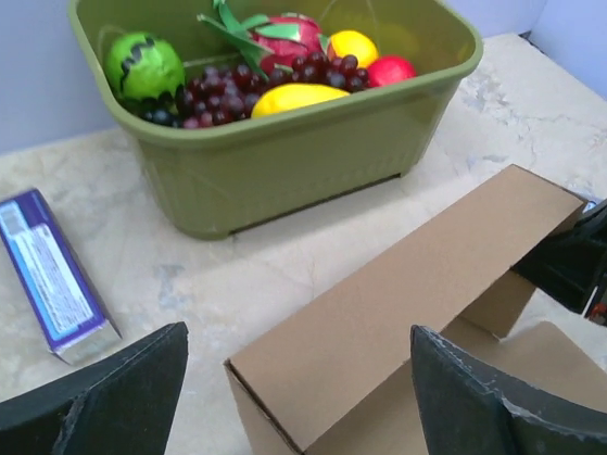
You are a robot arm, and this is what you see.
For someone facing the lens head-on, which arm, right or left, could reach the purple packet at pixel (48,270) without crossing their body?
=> Right
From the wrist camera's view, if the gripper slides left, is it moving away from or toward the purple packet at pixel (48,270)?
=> Toward
